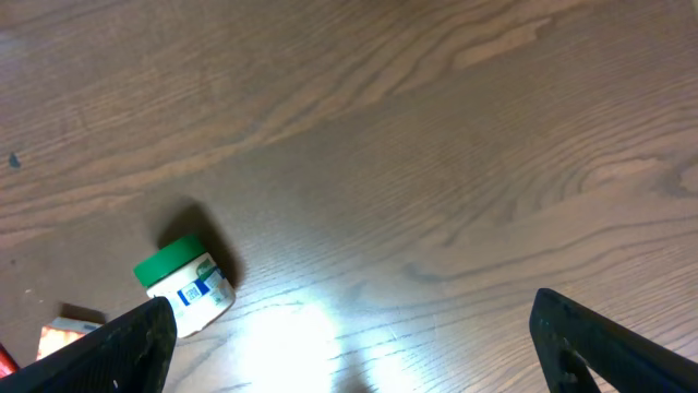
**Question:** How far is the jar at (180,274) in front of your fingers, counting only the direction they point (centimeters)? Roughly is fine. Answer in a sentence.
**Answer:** Along where the gripper points, the separation between its tips and the jar at (180,274) is 19 centimeters.

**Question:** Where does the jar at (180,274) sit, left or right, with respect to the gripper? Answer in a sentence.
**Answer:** To center on the jar at (180,274), the arm must translate left.

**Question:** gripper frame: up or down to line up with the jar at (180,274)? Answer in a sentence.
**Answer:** For pointing at the jar at (180,274), the required vertical shift in gripper coordinates is down.

